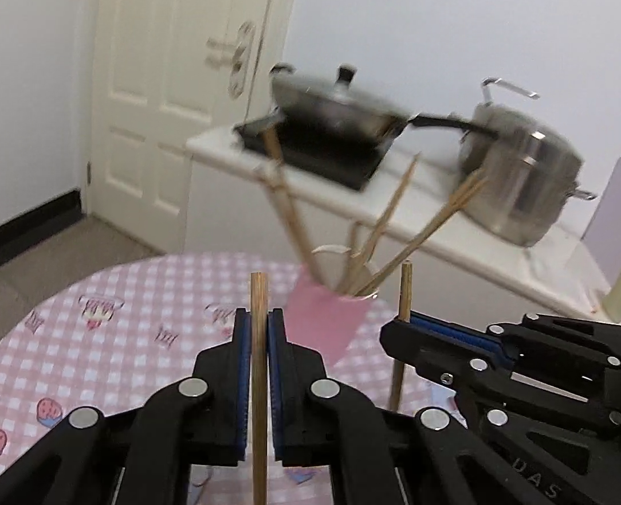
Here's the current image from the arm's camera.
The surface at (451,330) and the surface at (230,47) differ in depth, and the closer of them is the surface at (451,330).
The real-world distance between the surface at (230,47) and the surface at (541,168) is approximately 95.2cm.
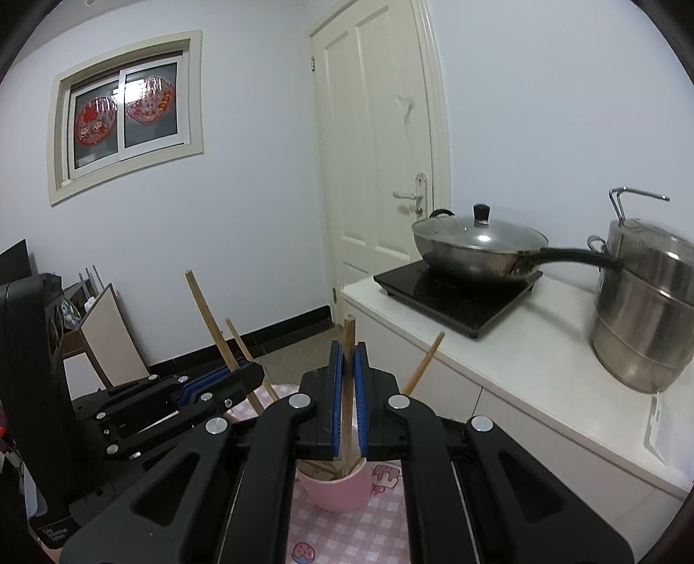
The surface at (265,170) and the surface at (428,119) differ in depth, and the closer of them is the surface at (428,119).
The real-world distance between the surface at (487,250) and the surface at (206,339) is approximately 166.9cm.
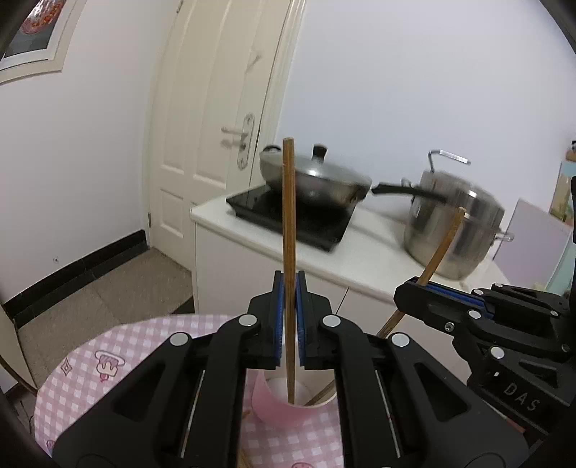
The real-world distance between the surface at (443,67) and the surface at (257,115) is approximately 80.1cm.
